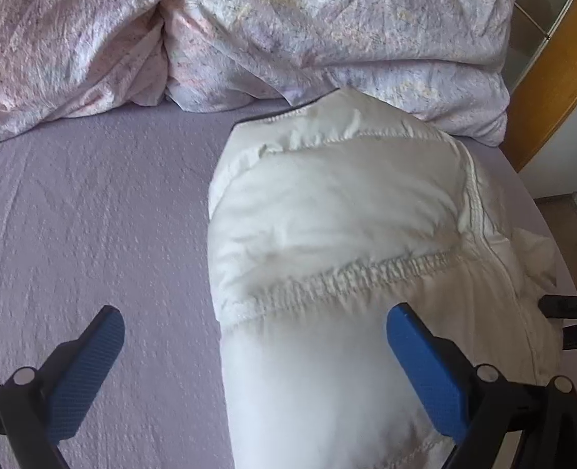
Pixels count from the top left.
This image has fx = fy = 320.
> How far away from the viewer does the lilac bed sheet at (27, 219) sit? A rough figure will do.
around 20 centimetres
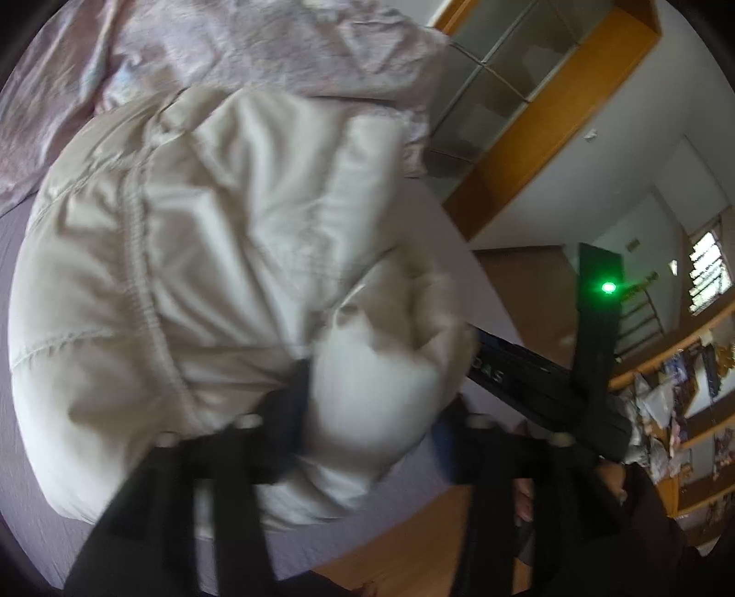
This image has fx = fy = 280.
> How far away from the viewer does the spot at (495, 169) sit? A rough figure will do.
around 129 centimetres
